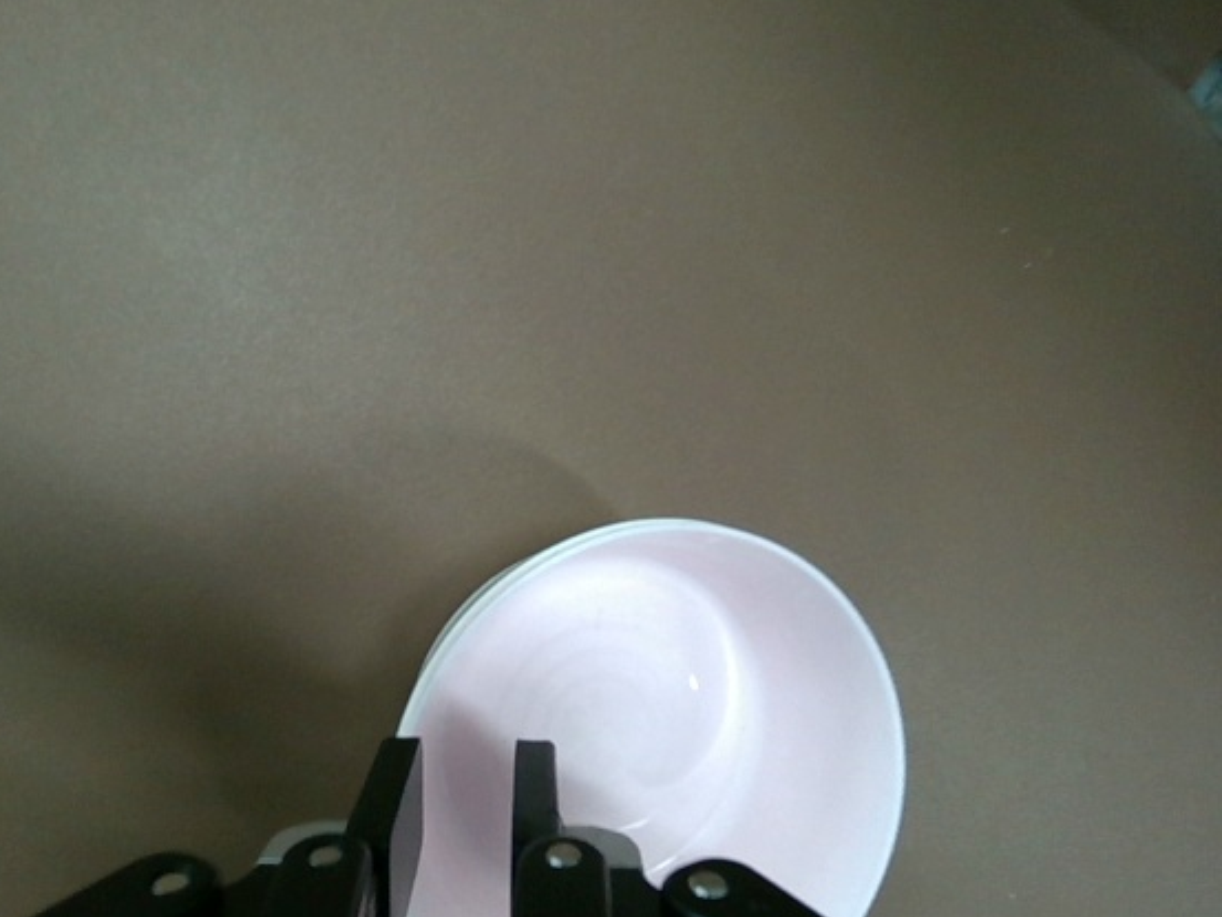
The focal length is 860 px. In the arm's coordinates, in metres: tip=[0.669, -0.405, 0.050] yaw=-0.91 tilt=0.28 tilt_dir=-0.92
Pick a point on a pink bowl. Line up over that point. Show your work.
Pink bowl: at (692, 747)
Where the gripper would land: (438, 731)
Offset right in the picture ≈ 0.063 m
Offset up in the picture ≈ -0.012 m
Picture right, in the arm's axes = (cos(yaw), sin(yaw)) = (cos(-0.91), sin(-0.91)) = (0.614, -0.790)
Picture up, in the arm's axes = (-sin(yaw), cos(yaw)) = (0.790, 0.614)
Move = offset right · picture right + offset up · picture up = 0.063 · (0.614, -0.790) + (-0.012) · (0.790, 0.614) = (0.029, -0.057) m
New position = tip + move = (0.669, -0.405) + (0.029, -0.057) = (0.698, -0.462) m
Length of the move = √(0.029² + (-0.057)²) = 0.064 m
Lined up before moving (within 0.02 m)? 0.064 ≥ 0.02, so no
